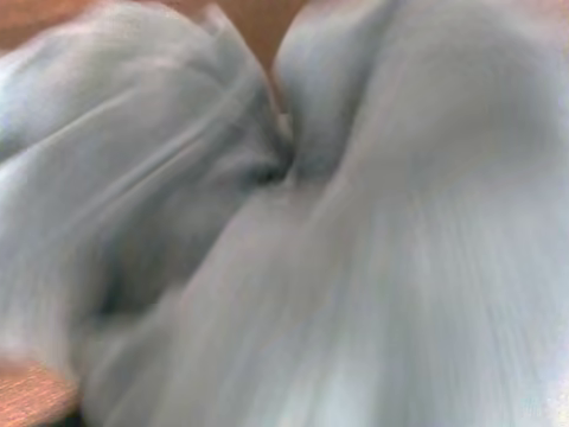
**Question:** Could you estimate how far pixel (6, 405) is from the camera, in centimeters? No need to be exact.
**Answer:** 20 cm

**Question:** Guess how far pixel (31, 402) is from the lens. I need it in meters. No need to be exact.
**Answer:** 0.20 m

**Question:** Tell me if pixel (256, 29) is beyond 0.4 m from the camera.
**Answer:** Nope

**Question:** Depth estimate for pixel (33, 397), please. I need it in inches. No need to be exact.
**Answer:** 8 in

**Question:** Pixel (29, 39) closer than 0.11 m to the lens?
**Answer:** Nope

